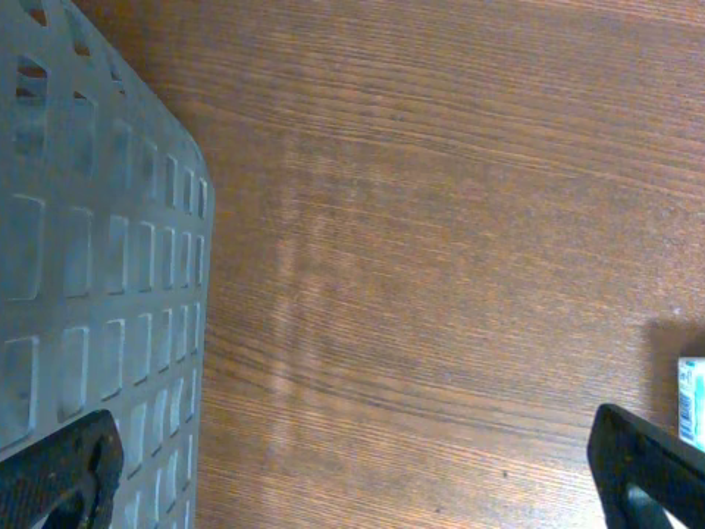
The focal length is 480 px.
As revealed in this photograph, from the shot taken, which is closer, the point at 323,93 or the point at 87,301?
the point at 87,301

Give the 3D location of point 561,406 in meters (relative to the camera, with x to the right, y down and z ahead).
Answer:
(0.129, 0.087, 0.290)

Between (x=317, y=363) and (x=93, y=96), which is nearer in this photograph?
(x=93, y=96)

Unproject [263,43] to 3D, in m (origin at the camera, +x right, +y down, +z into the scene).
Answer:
(-0.059, -0.148, 0.318)

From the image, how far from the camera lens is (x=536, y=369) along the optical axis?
0.960 feet

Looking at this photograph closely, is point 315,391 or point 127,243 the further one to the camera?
point 315,391

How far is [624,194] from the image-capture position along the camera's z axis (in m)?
0.29

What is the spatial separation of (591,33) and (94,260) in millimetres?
309

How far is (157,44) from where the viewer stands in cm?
32.6

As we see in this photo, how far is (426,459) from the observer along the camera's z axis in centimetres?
29.8

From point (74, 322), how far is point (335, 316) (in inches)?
6.87

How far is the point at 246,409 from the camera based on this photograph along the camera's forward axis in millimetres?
311

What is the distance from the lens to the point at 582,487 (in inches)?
11.32

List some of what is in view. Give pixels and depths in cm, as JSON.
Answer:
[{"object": "grey basket", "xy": [19, 221], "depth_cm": 12.4}]

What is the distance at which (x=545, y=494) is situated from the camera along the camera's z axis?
0.29 meters

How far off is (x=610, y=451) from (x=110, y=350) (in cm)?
16.4

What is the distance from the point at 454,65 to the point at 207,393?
10.47 inches

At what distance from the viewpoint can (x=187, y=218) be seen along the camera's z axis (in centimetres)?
26.7
